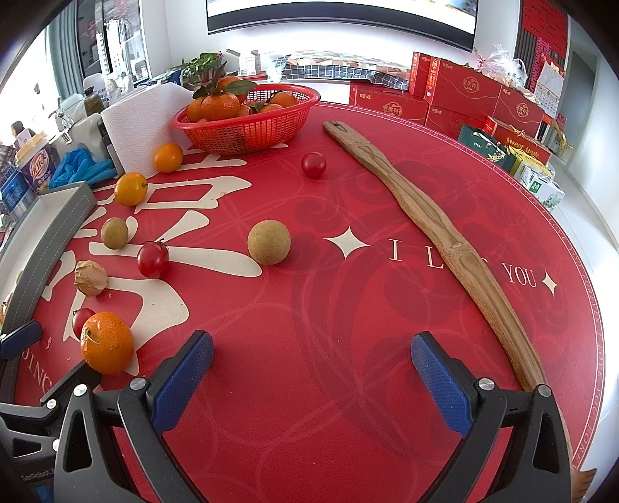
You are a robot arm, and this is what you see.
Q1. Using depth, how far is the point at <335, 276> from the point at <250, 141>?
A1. 157 mm

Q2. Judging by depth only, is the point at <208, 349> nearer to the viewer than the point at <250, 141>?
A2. Yes

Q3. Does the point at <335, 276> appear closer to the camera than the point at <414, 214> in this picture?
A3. Yes

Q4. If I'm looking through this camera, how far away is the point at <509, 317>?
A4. 108 mm

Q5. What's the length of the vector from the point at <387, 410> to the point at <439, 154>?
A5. 281 mm

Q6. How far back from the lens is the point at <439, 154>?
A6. 242 mm

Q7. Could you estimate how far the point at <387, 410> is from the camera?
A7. 92 mm

